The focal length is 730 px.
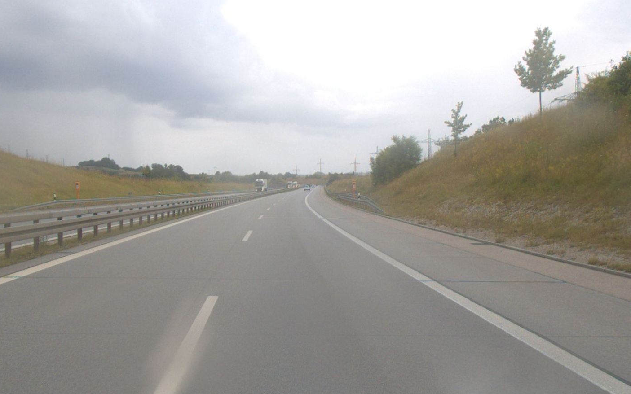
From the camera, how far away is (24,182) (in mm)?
72206

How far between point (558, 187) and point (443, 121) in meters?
38.2

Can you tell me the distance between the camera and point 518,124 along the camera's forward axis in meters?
56.4

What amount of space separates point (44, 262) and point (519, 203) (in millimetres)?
19505

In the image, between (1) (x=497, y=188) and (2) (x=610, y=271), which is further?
(1) (x=497, y=188)

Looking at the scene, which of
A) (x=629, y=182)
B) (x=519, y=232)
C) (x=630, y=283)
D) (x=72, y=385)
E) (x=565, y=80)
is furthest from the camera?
(x=565, y=80)

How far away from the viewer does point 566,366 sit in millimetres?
6537

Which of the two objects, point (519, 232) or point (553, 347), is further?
point (519, 232)

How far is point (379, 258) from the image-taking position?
16.9m

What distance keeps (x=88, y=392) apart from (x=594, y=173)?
22879mm

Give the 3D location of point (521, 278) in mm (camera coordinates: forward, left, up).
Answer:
(13313, -3751, -1415)

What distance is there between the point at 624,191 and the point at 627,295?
11141 millimetres

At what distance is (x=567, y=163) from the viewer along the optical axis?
2894cm

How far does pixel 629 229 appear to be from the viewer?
18.0 meters

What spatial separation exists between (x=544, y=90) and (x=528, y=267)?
38740 mm

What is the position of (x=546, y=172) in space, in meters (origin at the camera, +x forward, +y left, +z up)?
(29.76, -9.38, 0.96)

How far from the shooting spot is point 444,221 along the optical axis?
108 ft

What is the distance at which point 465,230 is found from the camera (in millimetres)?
27030

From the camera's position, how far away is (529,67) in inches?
2017

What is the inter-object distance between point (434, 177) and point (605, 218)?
3863cm

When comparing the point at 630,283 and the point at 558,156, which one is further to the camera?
the point at 558,156

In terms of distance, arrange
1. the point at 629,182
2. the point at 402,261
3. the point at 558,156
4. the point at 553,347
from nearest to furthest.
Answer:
the point at 553,347
the point at 402,261
the point at 629,182
the point at 558,156

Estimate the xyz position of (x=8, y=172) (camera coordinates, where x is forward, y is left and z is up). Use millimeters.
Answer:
(73819, 31571, 2423)
